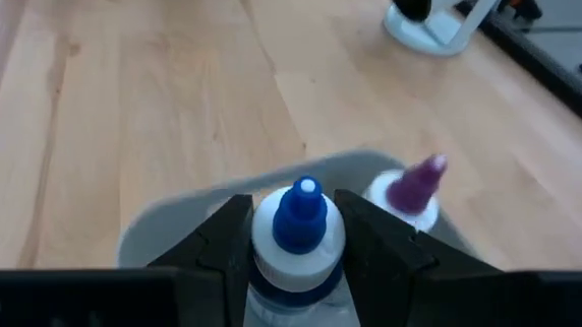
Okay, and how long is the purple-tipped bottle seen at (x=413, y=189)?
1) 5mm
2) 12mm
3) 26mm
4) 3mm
3
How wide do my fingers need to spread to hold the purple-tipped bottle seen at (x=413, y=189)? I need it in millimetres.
12mm
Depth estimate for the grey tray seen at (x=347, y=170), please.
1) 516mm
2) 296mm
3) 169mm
3
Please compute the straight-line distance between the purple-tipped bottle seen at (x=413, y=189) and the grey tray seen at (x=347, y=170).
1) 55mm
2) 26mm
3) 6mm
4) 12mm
1
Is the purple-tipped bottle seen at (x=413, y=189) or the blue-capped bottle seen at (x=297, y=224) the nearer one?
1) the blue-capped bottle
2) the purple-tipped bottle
1
